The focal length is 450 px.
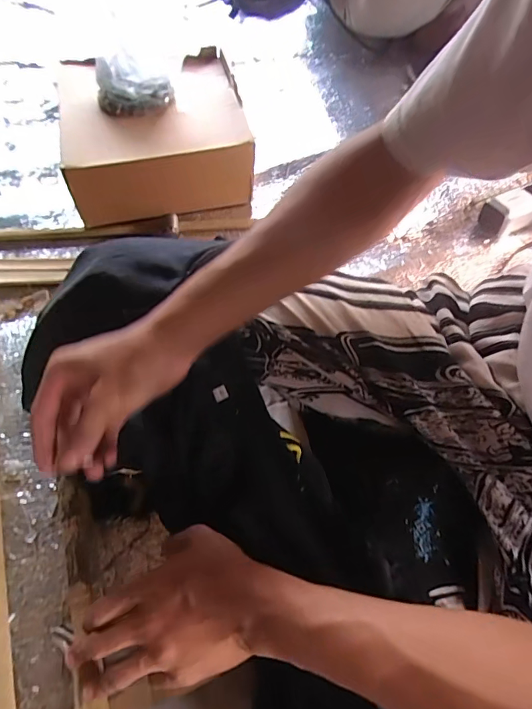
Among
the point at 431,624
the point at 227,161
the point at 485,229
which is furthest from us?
the point at 485,229

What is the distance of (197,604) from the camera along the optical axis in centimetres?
34.2

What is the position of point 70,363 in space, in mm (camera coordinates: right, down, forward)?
(-150, 7, 347)

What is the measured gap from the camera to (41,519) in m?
0.469

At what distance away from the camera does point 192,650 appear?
0.333 m

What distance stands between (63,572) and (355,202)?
0.440m

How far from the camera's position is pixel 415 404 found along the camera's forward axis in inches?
15.17

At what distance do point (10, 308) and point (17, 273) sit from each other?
52 mm

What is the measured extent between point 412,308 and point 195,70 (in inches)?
20.06

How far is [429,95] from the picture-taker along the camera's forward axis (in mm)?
313

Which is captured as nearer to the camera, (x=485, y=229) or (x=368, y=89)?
(x=485, y=229)

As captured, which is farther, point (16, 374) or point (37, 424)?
point (16, 374)

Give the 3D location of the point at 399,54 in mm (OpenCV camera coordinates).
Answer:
(257, -579, 875)

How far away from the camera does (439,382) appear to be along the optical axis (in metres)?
0.394

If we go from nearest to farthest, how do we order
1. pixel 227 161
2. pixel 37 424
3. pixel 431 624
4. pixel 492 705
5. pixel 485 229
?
pixel 492 705 → pixel 431 624 → pixel 37 424 → pixel 227 161 → pixel 485 229

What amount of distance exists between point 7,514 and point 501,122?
553mm

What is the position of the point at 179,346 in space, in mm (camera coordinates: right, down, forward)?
(-70, -6, 366)

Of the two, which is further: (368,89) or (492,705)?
(368,89)

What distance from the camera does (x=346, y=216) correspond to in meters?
0.361

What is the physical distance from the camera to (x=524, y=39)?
24.7 cm

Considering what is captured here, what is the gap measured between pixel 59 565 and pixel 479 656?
0.380 meters

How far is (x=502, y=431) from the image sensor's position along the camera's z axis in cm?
35.8

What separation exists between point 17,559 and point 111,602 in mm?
154
